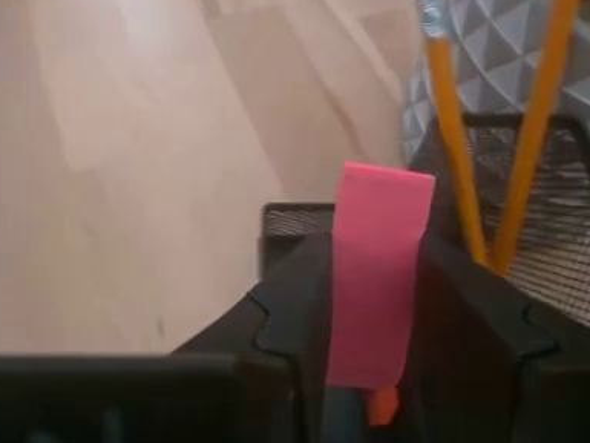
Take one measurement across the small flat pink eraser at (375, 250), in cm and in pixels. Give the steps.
True size ≈ 5.1 cm
Opposite edges: (353, 386), (389, 168)
Apparent size = √((389 − 353)² + (386 − 168)²) = 221 px
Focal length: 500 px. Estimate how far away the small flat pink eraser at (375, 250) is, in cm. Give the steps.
Distance = focal length × true size ÷ apparent size = 500 × 5.1 ÷ 221 = 11.5 cm
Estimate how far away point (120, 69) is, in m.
0.273
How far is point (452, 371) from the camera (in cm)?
8.1
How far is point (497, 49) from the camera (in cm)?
17.7
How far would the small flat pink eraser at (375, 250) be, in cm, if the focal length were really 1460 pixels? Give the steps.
Distance = focal length × true size ÷ apparent size = 1460 × 5.1 ÷ 221 = 33.7 cm
